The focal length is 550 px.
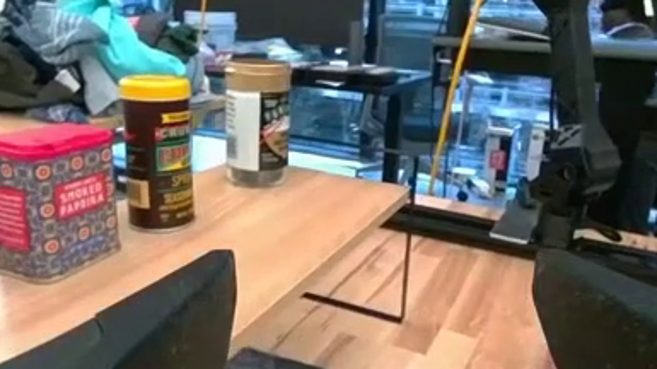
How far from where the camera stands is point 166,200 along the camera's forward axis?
0.388 metres

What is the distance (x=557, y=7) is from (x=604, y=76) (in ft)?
1.283

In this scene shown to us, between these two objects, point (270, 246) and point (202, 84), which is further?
point (202, 84)

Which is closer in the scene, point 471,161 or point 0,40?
point 0,40

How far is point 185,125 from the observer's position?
0.383 m

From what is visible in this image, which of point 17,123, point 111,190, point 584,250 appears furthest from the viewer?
point 17,123

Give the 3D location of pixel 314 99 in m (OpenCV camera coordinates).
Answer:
(-0.081, -0.502, 3.287)

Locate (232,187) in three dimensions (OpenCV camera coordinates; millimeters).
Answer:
(-87, 2, 507)

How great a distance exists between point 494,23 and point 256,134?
813mm

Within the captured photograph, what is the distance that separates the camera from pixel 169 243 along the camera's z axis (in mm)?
381

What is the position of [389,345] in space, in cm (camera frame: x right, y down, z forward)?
(5.9, 15.5, 53.3)

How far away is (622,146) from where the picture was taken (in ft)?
3.341

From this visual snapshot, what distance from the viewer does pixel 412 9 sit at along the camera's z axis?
10.600 feet

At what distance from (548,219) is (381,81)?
4.350 ft

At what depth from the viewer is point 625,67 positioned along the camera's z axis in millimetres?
977

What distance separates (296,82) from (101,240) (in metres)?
1.750

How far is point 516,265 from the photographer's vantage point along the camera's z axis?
717mm

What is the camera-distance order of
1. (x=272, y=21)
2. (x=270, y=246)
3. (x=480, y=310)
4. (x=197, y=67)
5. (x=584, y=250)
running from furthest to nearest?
1. (x=272, y=21)
2. (x=197, y=67)
3. (x=584, y=250)
4. (x=480, y=310)
5. (x=270, y=246)

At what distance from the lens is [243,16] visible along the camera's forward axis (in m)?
3.256

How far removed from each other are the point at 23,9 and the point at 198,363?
1349 millimetres

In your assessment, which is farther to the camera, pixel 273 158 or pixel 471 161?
pixel 471 161

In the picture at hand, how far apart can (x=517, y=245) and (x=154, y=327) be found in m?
0.723

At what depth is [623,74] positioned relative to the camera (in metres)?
0.981
